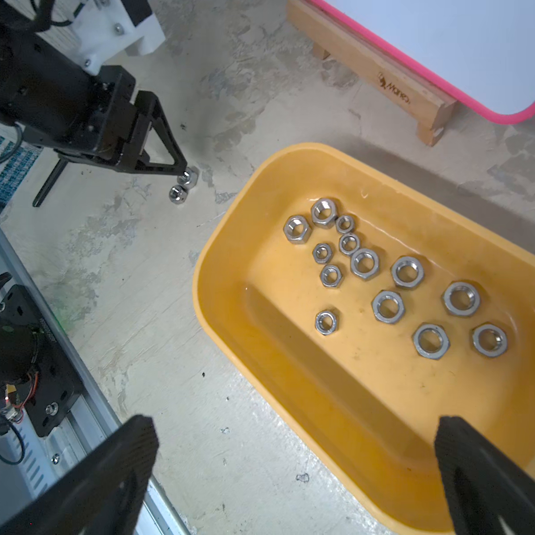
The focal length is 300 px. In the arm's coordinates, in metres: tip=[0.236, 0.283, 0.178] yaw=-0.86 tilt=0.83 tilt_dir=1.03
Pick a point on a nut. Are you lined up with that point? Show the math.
Nut: pixel (296, 229)
Going straight down, the gripper lands at: (362, 396)
Error right in the picture ≈ -0.057 m
Error up in the picture ≈ 0.143 m
Picture right, in the arm's axes = (cos(yaw), sin(yaw)) = (cos(-0.86), sin(-0.86)) = (0.652, -0.758)
Picture up, in the arm's axes = (-sin(yaw), cos(yaw)) = (0.758, 0.652)
Move = error right · picture right + error up · picture up = -0.057 · (0.652, -0.758) + 0.143 · (0.758, 0.652) = (0.071, 0.136) m
Goal = tip + move = (0.236, 0.283) + (0.071, 0.136) = (0.307, 0.419) m
Length of the move = √(0.071² + 0.136²) = 0.153 m
Lined up (within 0.02 m)? 0.153 ≥ 0.02, so no
